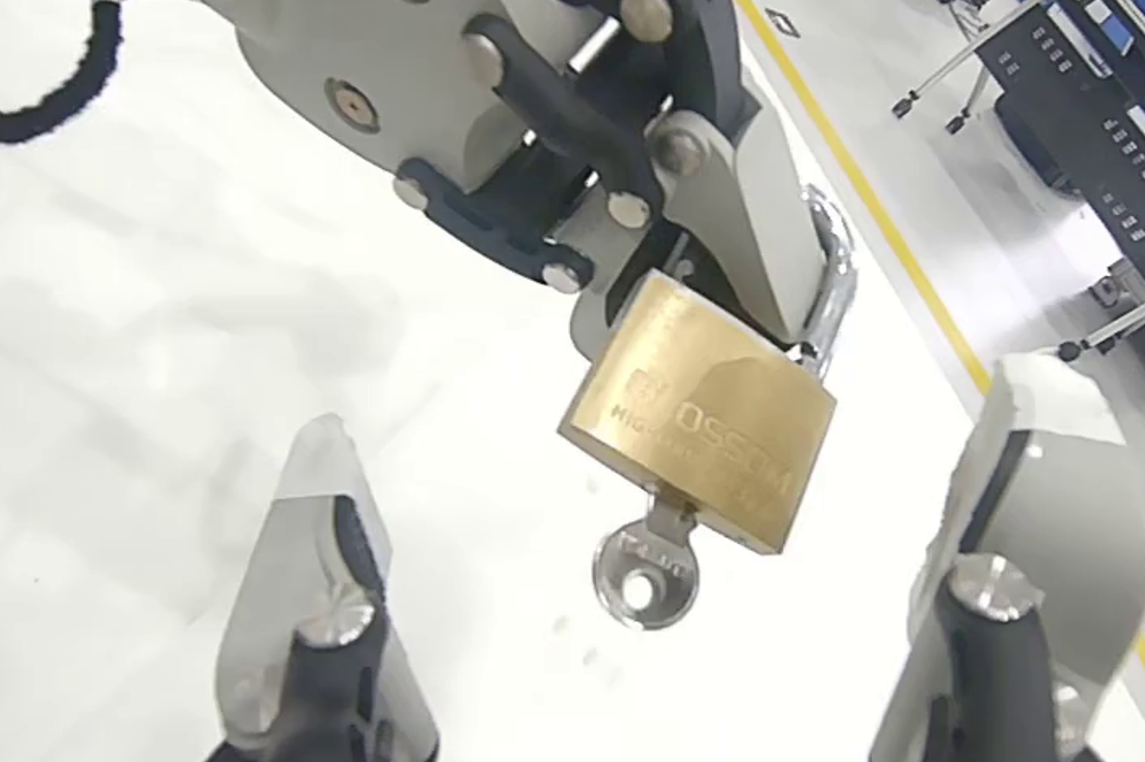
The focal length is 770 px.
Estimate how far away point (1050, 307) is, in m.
2.662
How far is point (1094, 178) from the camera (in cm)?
246.2
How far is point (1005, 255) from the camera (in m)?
2.651
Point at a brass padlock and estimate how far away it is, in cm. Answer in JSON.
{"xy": [690, 407], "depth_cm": 13.2}
